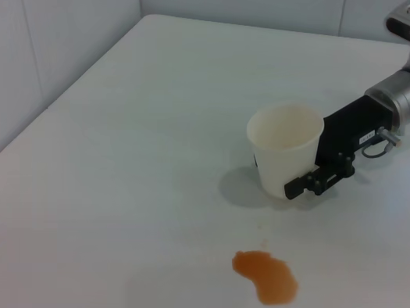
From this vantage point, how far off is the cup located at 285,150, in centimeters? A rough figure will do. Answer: 46 centimeters
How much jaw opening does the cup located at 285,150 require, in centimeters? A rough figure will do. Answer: 7 centimeters
